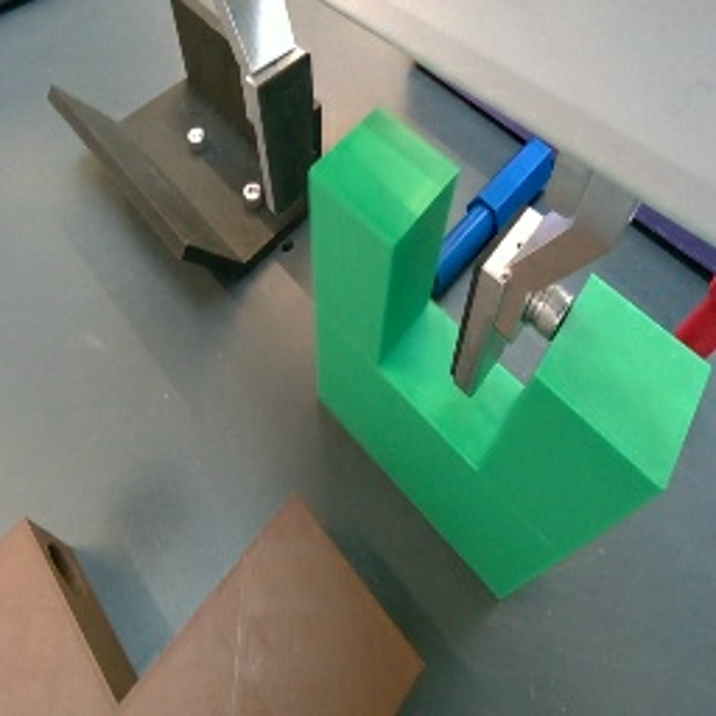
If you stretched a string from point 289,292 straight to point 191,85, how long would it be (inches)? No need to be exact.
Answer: 6 inches
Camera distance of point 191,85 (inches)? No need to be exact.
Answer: 11 inches
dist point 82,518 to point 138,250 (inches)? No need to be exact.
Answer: 4 inches
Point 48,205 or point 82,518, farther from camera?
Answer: point 48,205
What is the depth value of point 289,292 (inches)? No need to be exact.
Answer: 9 inches
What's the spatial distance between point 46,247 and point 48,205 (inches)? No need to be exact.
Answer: 1 inch
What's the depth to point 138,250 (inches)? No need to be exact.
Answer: 9 inches
